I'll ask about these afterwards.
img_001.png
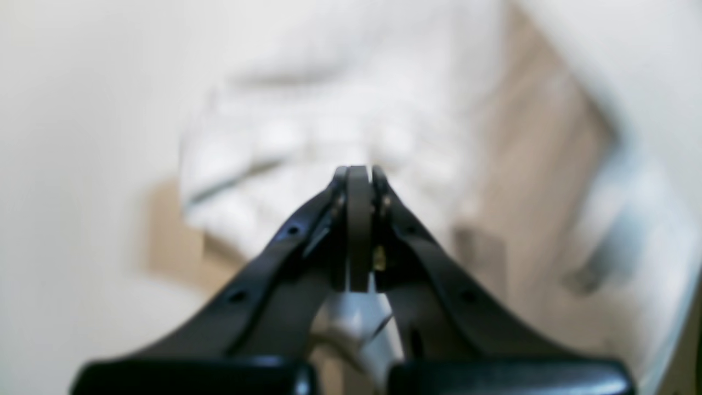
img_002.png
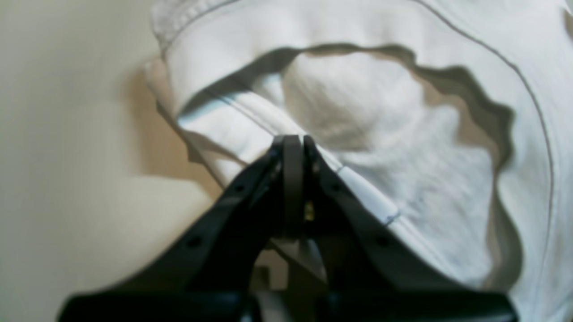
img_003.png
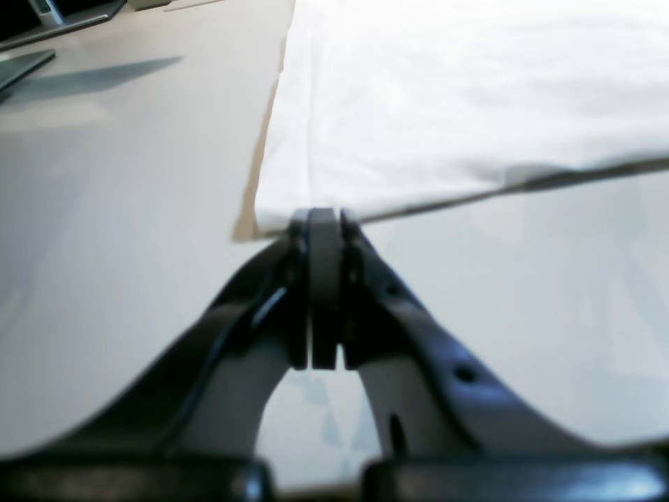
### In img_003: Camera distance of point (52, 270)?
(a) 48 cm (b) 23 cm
(b)

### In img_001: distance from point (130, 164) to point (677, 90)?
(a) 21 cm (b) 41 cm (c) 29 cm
(b)

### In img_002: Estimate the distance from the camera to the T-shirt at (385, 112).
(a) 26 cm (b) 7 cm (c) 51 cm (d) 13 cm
(d)

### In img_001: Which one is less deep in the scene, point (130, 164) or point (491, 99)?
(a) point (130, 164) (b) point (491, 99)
(a)

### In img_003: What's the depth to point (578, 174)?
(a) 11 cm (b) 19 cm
(b)

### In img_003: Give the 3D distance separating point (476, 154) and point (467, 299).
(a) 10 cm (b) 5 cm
(a)

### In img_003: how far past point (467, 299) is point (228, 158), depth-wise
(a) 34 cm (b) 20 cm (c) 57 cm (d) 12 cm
(d)

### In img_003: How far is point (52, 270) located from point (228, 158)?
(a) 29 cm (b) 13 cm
(b)

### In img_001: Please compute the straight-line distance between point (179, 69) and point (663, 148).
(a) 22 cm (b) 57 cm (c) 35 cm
(c)

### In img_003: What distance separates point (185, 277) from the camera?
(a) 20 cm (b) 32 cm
(a)

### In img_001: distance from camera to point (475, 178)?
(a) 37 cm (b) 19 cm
(b)

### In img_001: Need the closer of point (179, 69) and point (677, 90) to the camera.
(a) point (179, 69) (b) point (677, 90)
(a)

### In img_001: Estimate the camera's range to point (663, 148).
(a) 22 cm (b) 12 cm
(a)

